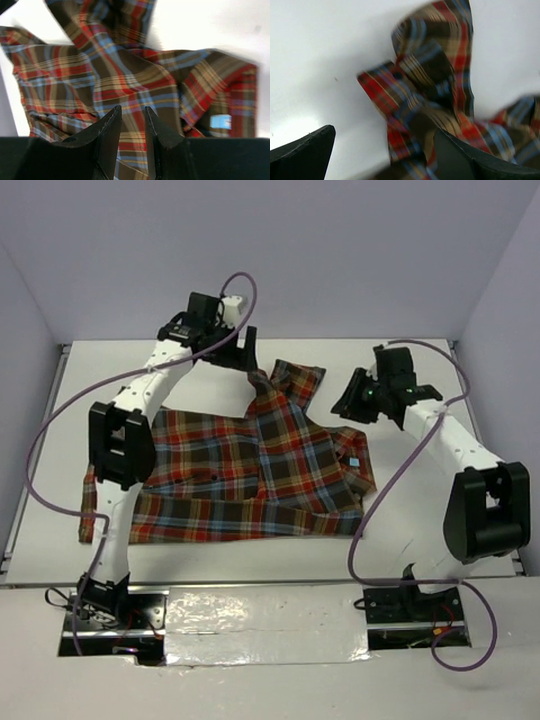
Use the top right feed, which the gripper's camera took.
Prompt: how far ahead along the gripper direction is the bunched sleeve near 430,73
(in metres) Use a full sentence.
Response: The bunched sleeve near 430,73 lies ahead of the gripper tips, along the gripper axis, by 0.108 m.

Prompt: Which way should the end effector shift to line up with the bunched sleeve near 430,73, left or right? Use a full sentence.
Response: With respect to the fingers, the bunched sleeve near 430,73 is located on the right.

